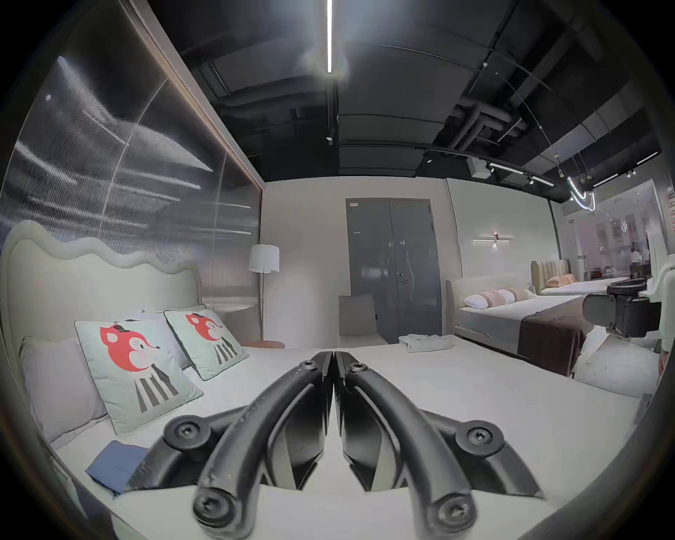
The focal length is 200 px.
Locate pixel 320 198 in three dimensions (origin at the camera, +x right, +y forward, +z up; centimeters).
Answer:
(-27.4, 305.3, 113.5)

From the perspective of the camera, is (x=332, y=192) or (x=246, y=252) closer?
(x=246, y=252)

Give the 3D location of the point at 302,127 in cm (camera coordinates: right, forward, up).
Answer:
(-63.5, 296.2, 254.5)

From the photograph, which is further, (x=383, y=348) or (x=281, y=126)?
(x=281, y=126)

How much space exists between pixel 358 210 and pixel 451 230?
64.97 inches

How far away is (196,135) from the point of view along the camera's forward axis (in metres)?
1.258

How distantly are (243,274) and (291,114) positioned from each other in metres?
2.681

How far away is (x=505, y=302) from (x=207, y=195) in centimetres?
396.9

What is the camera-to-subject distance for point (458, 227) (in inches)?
118.25

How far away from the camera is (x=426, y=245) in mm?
2999

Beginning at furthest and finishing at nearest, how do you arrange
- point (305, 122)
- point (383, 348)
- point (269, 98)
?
point (305, 122)
point (269, 98)
point (383, 348)

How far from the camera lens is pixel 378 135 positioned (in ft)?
7.079

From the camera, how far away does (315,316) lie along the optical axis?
2827mm

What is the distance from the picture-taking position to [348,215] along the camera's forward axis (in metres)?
3.031

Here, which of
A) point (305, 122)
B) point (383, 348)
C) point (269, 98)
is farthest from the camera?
point (305, 122)

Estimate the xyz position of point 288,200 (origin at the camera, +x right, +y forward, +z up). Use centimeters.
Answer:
(-79.3, 304.5, 110.9)

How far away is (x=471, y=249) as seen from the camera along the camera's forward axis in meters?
2.961

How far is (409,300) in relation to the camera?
2914 millimetres

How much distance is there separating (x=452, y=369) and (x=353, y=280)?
2.212 meters

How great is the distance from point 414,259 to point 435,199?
1.183 meters

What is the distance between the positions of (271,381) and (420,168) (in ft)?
12.405

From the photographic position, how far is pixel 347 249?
2.973 meters

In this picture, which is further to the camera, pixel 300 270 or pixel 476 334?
pixel 300 270
